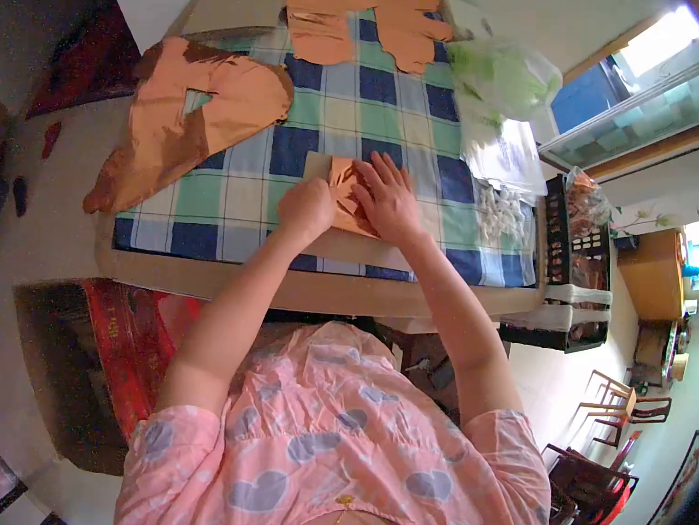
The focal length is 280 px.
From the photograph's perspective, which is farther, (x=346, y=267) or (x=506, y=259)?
(x=506, y=259)

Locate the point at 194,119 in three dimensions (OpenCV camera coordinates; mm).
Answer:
(-256, -242, 381)

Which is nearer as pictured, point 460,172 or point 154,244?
point 154,244

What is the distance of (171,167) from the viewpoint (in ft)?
1.195

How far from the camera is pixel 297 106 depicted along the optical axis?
0.427 metres

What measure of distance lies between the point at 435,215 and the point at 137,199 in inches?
19.58

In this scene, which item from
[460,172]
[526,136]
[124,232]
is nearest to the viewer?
[124,232]

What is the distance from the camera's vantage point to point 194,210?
1.217 feet

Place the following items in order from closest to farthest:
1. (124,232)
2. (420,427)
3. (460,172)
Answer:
(420,427)
(124,232)
(460,172)

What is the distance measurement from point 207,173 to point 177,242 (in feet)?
0.378

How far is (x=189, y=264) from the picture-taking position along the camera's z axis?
1.005ft

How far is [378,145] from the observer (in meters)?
0.459

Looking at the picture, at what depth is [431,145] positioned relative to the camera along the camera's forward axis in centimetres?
48.7

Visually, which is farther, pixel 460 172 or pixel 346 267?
pixel 460 172

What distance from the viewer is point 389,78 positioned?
19.02 inches

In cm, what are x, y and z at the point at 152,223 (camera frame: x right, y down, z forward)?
(-29.5, -5.8, 35.0)

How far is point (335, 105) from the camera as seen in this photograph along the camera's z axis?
447 millimetres

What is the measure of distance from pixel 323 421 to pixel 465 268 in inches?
13.92

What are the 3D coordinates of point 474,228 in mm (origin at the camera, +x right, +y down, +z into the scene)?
(228, -60, 478)

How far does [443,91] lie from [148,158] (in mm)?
593

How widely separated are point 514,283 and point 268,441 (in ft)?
1.730

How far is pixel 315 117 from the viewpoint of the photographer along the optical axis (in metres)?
0.434

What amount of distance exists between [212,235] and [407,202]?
0.293 meters
